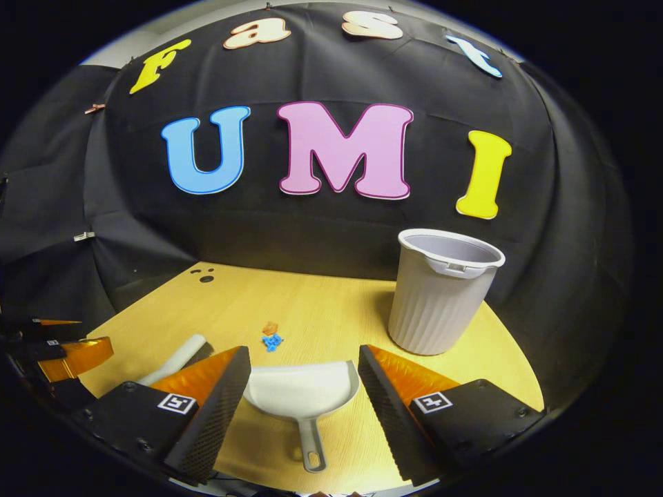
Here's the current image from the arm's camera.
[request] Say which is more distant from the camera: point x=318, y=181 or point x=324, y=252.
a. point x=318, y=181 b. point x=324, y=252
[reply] b.
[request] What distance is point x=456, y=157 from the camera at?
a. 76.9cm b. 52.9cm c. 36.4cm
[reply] b.
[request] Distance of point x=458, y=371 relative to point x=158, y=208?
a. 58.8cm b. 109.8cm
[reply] b.
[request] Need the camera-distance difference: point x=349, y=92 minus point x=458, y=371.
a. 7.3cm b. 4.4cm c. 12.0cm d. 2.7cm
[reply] c.
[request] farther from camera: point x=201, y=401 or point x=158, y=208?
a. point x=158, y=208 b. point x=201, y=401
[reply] a.
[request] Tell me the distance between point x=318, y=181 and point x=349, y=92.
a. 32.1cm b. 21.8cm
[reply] a.
